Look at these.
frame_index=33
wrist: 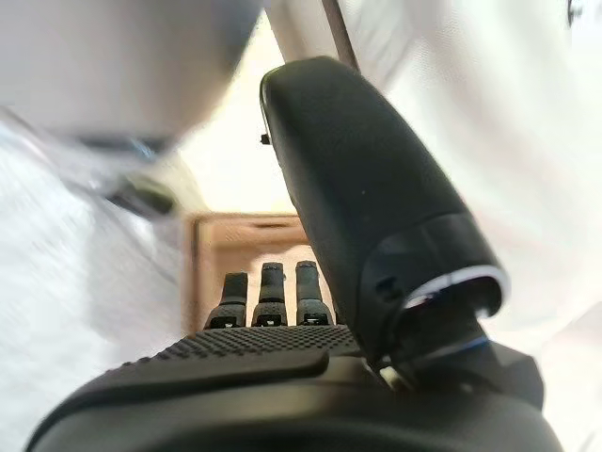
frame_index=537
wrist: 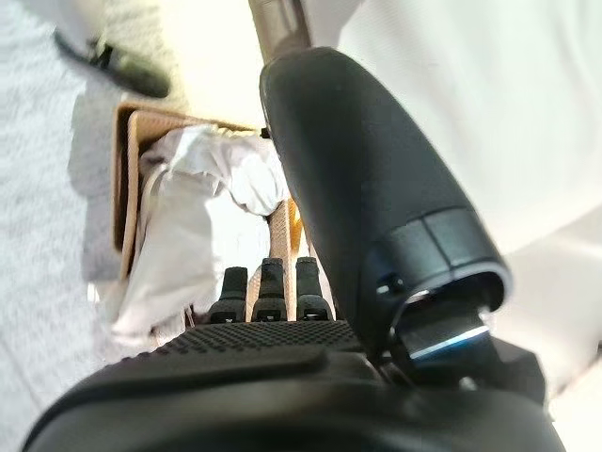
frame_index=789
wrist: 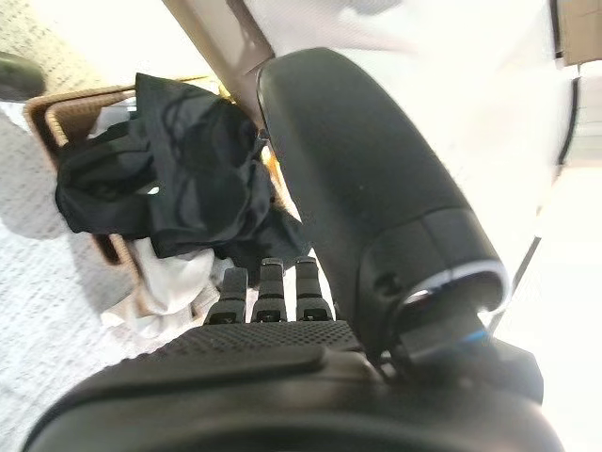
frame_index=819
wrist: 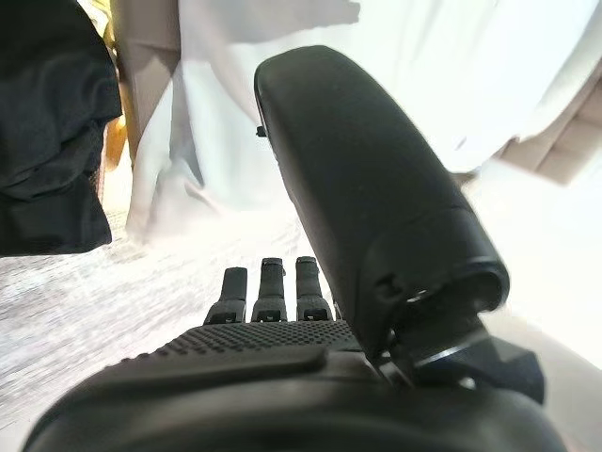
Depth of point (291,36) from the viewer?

Roughly 17.7 inches from the viewpoint.

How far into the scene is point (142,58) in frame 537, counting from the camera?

The depth is 28.9 inches.

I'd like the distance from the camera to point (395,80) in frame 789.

Looks like 20.6 inches.

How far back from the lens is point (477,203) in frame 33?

That's 19.6 inches.

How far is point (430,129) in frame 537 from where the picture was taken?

18.5 inches or so.

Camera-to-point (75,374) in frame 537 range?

That's 35.2 inches.

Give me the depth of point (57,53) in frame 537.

Approximately 25.7 inches.

